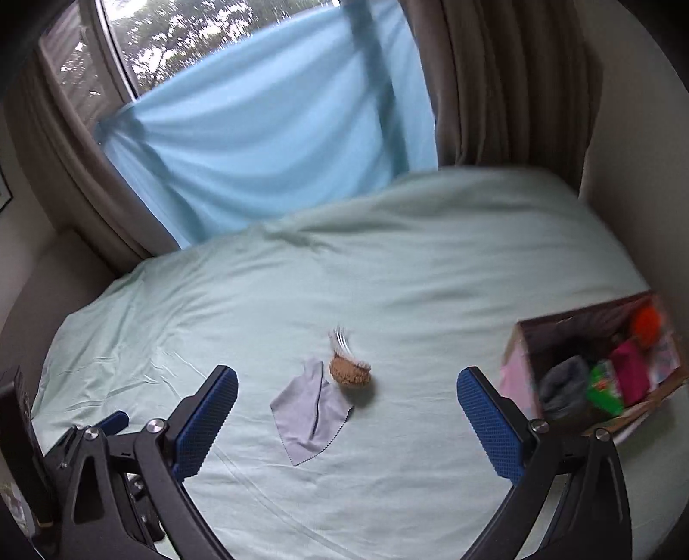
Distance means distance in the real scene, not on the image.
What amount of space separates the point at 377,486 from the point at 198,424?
0.322 m

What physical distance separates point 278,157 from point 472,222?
68.8 cm

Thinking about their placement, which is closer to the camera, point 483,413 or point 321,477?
point 483,413

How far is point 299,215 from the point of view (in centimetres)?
66.8

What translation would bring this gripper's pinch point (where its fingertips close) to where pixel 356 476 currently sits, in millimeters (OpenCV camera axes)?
(13, 220, 178)

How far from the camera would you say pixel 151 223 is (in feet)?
3.009

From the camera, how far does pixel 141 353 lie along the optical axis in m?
0.568

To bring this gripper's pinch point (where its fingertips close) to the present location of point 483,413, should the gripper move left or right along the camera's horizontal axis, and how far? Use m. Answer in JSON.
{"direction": "right", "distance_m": 0.054}

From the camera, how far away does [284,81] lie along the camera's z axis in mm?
627

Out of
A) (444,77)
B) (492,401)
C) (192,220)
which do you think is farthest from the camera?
(192,220)

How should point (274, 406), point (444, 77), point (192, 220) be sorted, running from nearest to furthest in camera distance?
point (274, 406) → point (444, 77) → point (192, 220)

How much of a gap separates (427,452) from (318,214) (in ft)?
1.869

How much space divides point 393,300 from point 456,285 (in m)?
0.119

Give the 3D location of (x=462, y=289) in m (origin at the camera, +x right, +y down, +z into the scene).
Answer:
(0.208, -0.007, 0.441)

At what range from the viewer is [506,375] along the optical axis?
297 millimetres

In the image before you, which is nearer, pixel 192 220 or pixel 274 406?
pixel 274 406

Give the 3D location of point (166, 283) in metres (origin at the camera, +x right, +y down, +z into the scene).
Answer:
(-0.604, -0.032, 0.742)

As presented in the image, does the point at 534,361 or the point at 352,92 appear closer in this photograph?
the point at 534,361

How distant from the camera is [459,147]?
2.011 feet

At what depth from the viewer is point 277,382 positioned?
1.406ft

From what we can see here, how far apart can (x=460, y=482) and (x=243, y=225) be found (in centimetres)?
112.2

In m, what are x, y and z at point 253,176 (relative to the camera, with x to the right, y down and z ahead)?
(-0.346, -0.438, 0.882)

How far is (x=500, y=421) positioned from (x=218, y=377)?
0.370 ft

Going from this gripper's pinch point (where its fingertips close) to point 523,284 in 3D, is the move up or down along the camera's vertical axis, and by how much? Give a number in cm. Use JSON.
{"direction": "up", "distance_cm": 5.2}

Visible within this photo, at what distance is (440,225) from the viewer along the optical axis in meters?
0.547

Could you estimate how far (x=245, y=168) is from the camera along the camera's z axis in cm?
85.5

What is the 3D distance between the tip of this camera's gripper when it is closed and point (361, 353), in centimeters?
30.6
